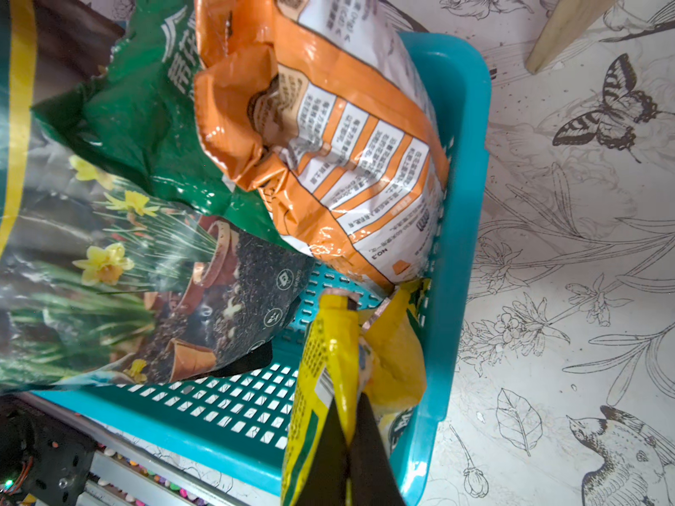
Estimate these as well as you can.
**Can you tell me which is farther away, the point at <112, 149> or the point at <489, 383>?**
The point at <489, 383>

**Range to the point at <255, 441>?**
18.4 cm

**Under 15 cm from the camera, the point at <616, 405>? (yes/no)**
No

**Does the camera see the point at <569, 243> at a greater distance than the point at <19, 120>? (yes/no)**
Yes

**Camera distance of the point at <315, 180>?**
12.2 cm

